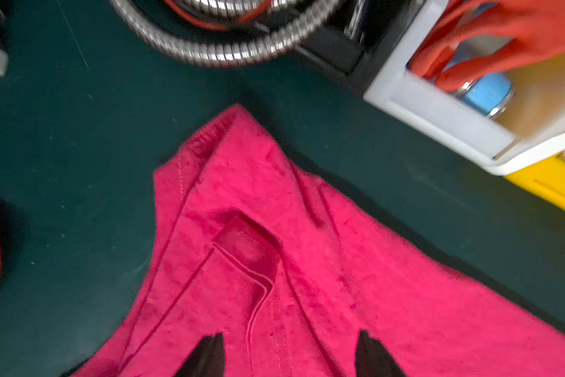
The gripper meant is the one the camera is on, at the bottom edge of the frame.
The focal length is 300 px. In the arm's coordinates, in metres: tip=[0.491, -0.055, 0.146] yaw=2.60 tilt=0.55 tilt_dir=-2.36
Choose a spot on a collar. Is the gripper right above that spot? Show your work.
Collar: at (242, 246)
Where the gripper would land: (267, 276)
Gap right in the picture ≈ -0.017 m
Gap up in the picture ≈ 0.019 m
Picture right, in the arm's axes = (cos(yaw), sin(yaw)) = (cos(2.60), sin(2.60)) = (-0.857, 0.516)
Picture up, in the arm's axes = (-sin(yaw), cos(yaw)) = (-0.516, -0.857)
Move = gap right · picture right + gap up · picture up = -0.017 · (-0.857, 0.516) + 0.019 · (-0.516, -0.857) = (0.005, -0.025) m
New position = tip + move = (0.491, -0.055) + (0.005, -0.025) = (0.496, -0.080) m
Distance to move = √(0.005² + (-0.025)²) = 0.025 m
Lined up (within 0.02 m)? 0.025 ≥ 0.02, so no
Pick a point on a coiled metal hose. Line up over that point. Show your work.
Coiled metal hose: at (228, 53)
Where the gripper would land: (267, 276)
Gap right in the picture ≈ -0.025 m
Gap up in the picture ≈ 0.131 m
Picture right, in the arm's axes = (cos(yaw), sin(yaw)) = (cos(2.60), sin(2.60)) = (-0.857, 0.516)
Picture up, in the arm's axes = (-sin(yaw), cos(yaw)) = (-0.516, -0.857)
Move = gap right · picture right + gap up · picture up = -0.025 · (-0.857, 0.516) + 0.131 · (-0.516, -0.857) = (-0.046, -0.125) m
New position = tip + move = (0.491, -0.055) + (-0.046, -0.125) = (0.445, -0.180) m
Distance to move = √((-0.046)² + (-0.125)²) = 0.133 m
Lined up already (within 0.02 m)? 0.133 ≥ 0.02, so no
